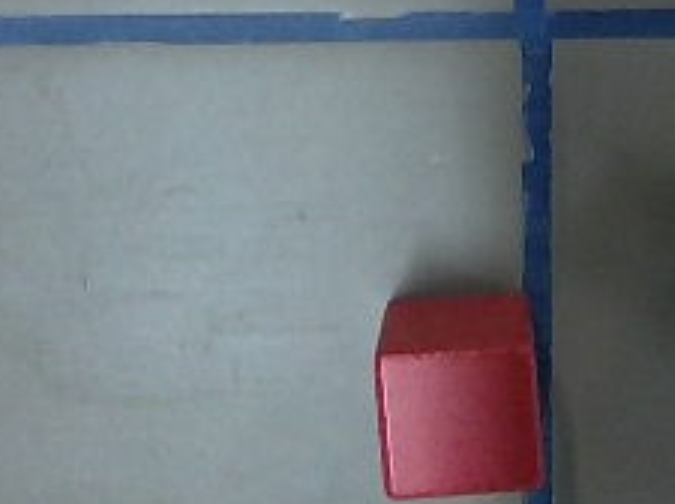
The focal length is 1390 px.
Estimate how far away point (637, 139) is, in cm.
46.4
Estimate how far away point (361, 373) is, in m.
0.477
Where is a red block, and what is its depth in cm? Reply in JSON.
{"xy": [457, 382], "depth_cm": 42.3}
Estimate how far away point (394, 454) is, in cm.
42.3
